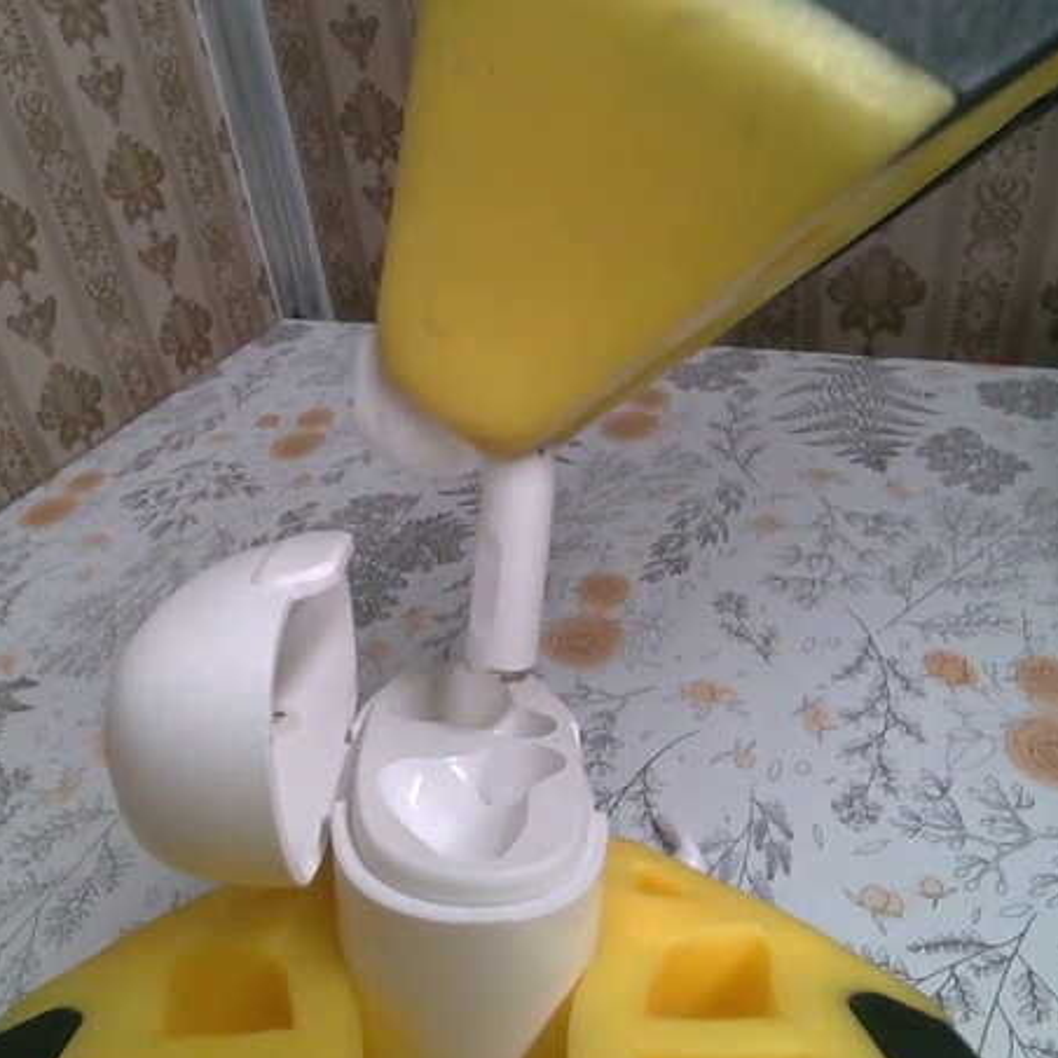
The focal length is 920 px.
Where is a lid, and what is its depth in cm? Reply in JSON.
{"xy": [232, 689], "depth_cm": 6.4}
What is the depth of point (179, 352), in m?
0.832
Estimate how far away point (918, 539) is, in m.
0.473
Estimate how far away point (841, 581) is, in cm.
45.7
